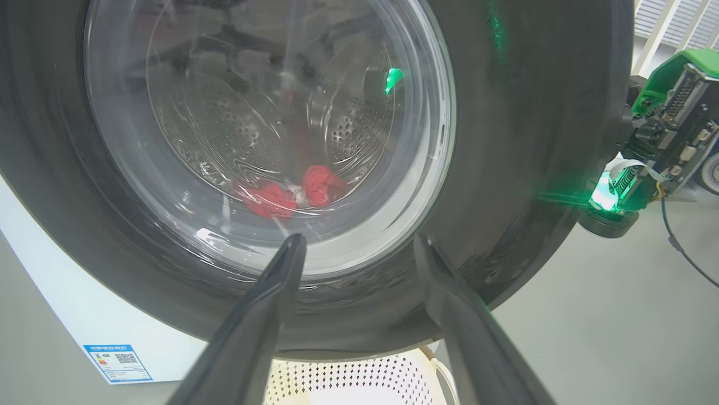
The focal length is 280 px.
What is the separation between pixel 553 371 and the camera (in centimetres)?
58.8

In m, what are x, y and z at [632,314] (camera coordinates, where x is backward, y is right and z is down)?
(-0.753, 0.787, 0.281)

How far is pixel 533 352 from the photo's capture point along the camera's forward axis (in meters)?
0.626

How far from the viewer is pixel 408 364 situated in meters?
0.470

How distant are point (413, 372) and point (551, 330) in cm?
46.0

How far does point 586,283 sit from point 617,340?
0.223 metres

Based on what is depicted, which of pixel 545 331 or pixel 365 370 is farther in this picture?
pixel 545 331

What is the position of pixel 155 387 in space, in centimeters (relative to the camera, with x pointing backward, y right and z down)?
(-47.6, -37.5, 31.0)

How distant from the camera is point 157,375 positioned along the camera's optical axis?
0.454 m

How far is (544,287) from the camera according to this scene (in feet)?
2.703

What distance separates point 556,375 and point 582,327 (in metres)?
0.207

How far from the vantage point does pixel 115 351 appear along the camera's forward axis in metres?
0.404

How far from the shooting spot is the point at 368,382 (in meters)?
0.508

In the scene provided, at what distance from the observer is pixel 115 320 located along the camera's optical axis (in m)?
0.369

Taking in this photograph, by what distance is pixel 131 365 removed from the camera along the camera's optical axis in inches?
16.87

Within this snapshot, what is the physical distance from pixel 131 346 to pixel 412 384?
0.459 meters

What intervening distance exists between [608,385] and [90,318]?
97.2 centimetres

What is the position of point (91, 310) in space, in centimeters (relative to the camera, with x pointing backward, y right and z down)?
(-35.2, -36.8, 12.7)

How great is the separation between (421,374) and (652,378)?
0.602 metres
